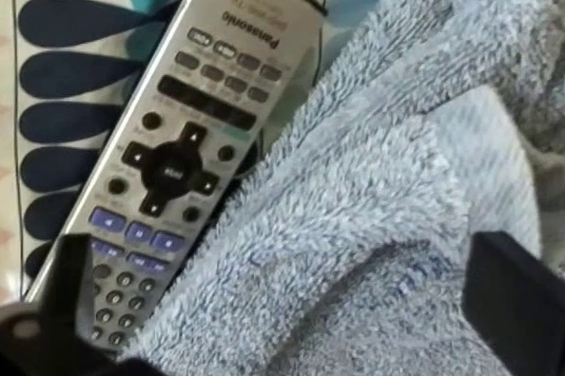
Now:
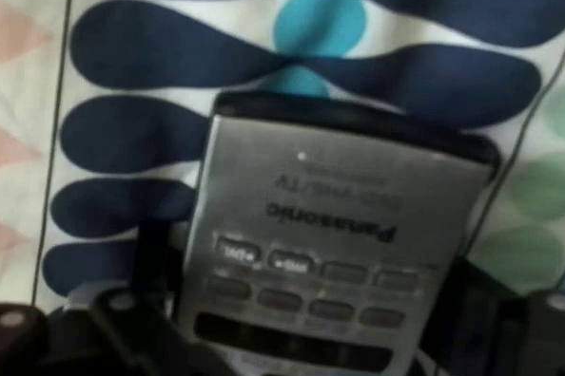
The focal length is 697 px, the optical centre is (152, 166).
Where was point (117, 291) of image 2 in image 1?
on the gripper
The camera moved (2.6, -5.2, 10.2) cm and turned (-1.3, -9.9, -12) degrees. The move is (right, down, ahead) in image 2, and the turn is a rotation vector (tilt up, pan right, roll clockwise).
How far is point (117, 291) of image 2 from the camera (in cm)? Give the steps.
Same point in image 1: it moves with the camera, so can't triangulate
Depth by eye ≈ 12.5 cm
